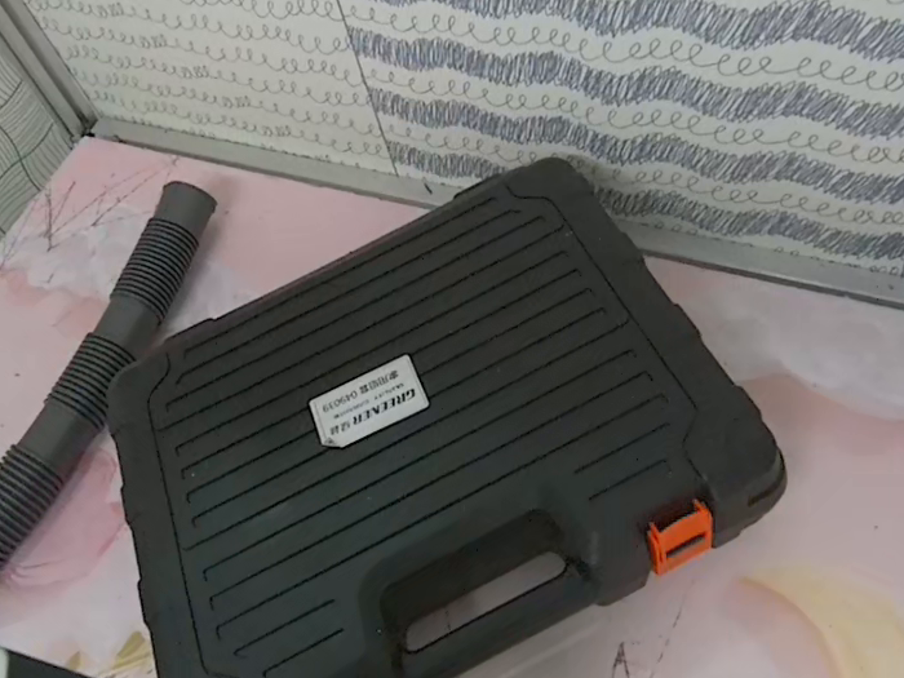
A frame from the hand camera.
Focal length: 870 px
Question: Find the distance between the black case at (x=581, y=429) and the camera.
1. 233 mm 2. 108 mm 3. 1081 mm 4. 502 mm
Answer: 4.

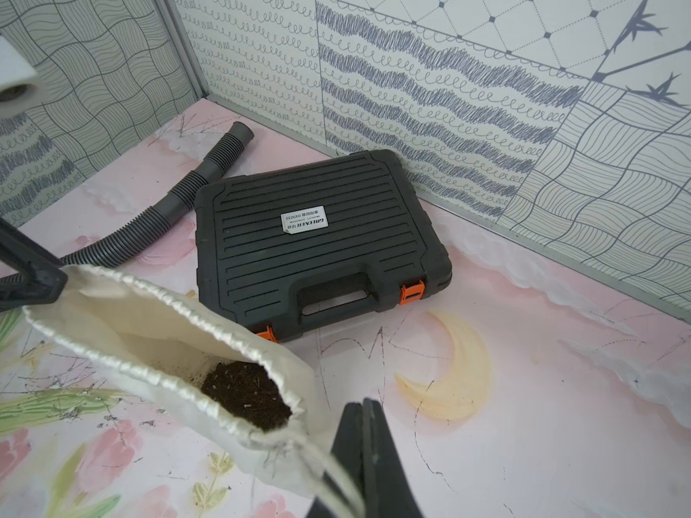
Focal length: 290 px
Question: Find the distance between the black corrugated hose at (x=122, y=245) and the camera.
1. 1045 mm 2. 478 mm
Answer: 2.

